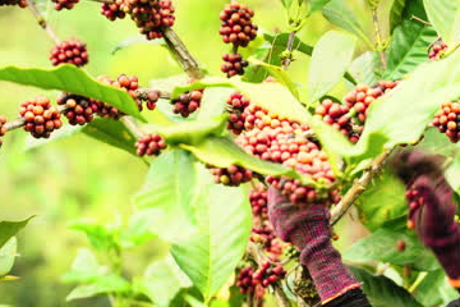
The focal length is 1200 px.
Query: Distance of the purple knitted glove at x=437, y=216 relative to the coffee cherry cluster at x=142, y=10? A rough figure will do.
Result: Roughly 0.7 m
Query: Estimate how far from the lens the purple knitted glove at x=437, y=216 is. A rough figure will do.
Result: Roughly 1.9 m
